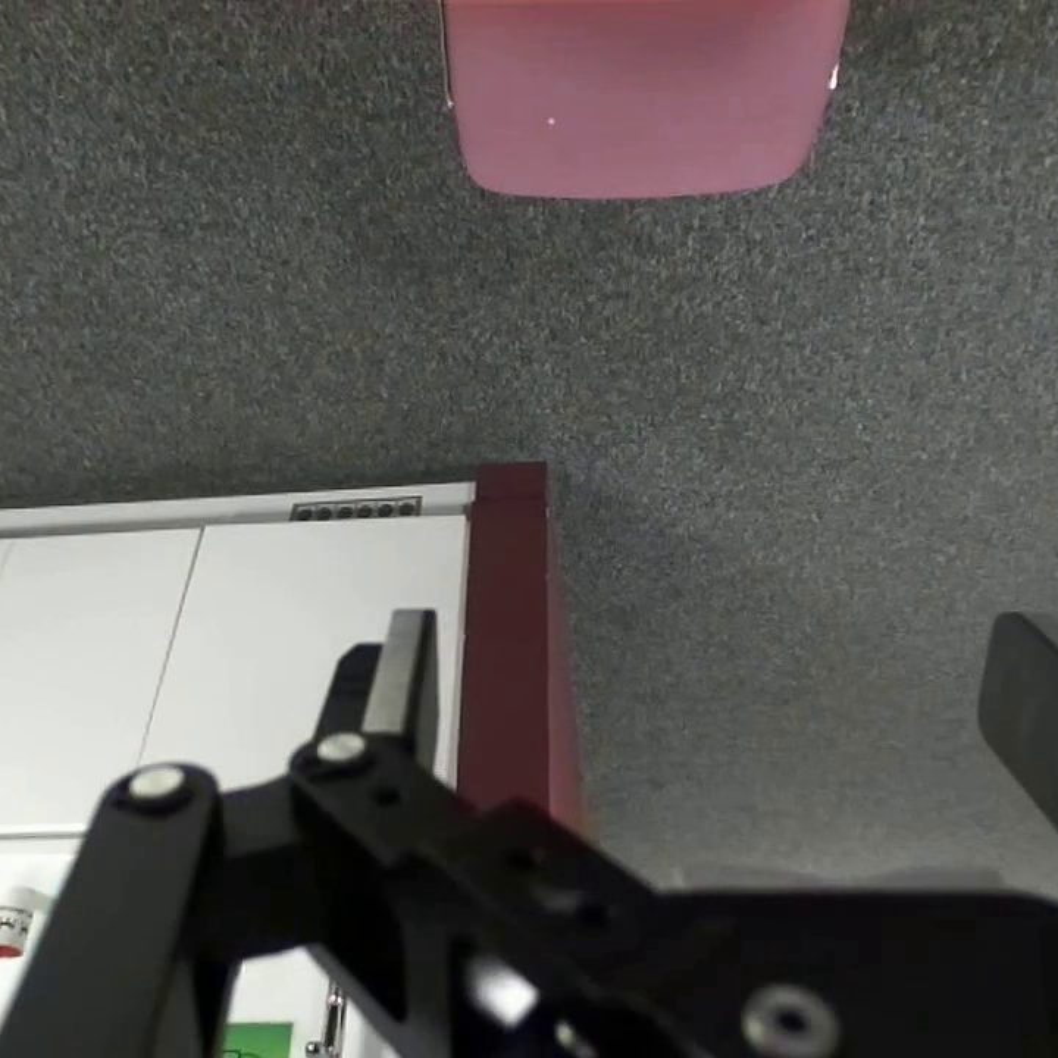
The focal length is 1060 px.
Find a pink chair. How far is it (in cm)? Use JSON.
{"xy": [639, 103], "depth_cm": 117.4}
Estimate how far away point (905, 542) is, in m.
2.554
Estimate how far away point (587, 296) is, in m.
1.985
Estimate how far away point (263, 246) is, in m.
1.909
